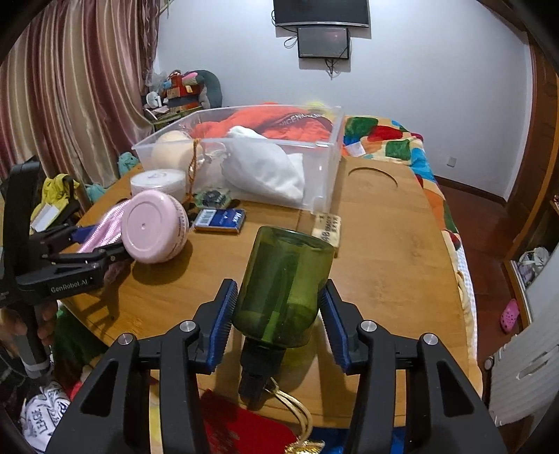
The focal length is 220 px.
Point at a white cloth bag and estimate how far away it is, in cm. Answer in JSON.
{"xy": [265, 171], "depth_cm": 20.0}
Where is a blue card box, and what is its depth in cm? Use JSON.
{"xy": [219, 219], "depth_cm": 20.4}
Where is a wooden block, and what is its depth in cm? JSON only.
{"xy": [328, 229], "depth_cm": 18.4}
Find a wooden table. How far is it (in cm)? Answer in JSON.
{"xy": [384, 266], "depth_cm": 16.4}
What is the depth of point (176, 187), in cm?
20.1
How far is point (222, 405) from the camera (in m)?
0.095
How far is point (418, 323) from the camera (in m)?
0.124
